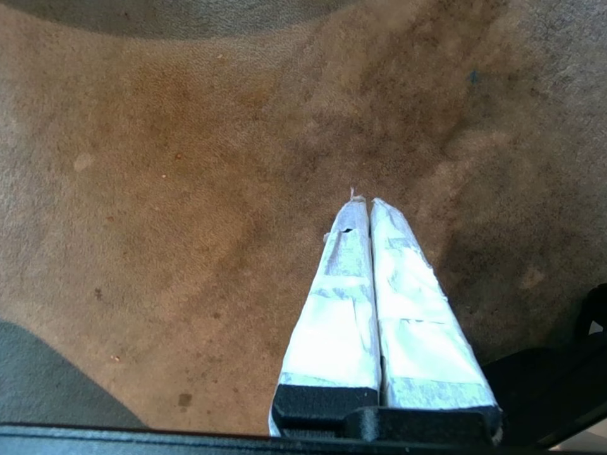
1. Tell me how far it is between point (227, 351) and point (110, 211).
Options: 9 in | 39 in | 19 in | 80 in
9 in
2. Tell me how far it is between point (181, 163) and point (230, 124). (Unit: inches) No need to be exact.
3 in
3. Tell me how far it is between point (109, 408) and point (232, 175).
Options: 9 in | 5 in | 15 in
15 in
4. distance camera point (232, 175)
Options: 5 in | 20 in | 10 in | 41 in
20 in
